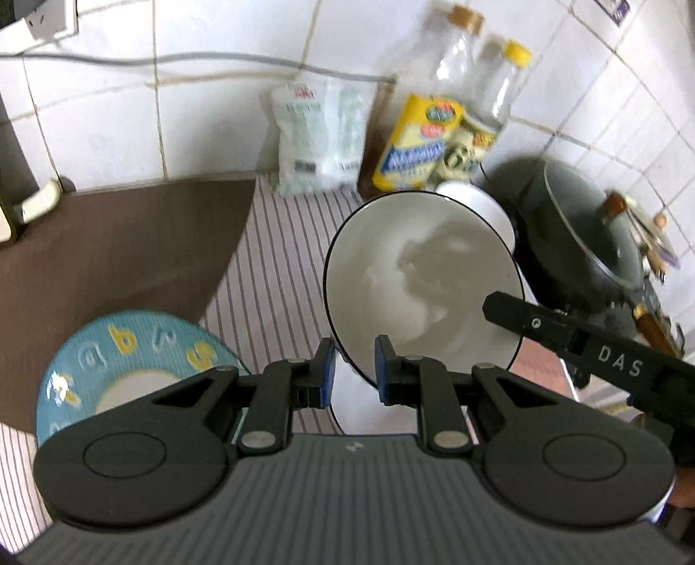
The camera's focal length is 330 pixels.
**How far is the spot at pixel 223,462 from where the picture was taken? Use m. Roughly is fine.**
0.05 m

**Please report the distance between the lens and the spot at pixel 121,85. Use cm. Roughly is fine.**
22 cm

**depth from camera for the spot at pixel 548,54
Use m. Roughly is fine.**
0.30 m

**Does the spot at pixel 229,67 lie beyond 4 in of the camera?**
yes

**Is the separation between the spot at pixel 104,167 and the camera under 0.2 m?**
no

